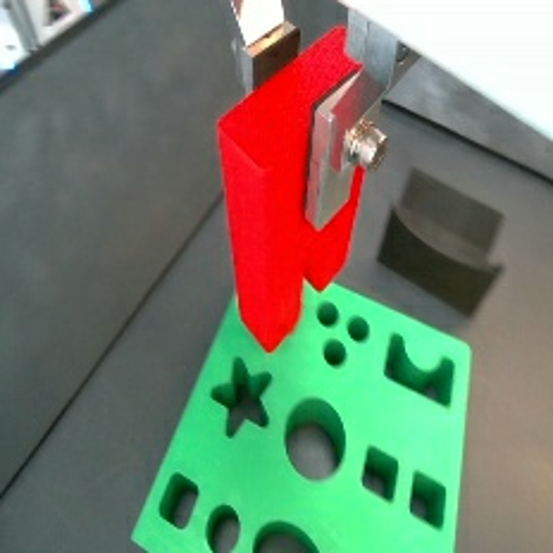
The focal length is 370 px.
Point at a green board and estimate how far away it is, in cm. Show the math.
Location: (377, 394)
Edge pixels: (182, 419), (463, 419)
Size in pixels = 463 - 182 = 281 px
Actual size: about 24.6 cm
Depth = focal length * actual size / size in pixels = 370 * 24.6 / 281 = 32.4 cm
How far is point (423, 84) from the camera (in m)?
0.57
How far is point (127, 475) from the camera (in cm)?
35.0
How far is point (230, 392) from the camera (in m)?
0.35
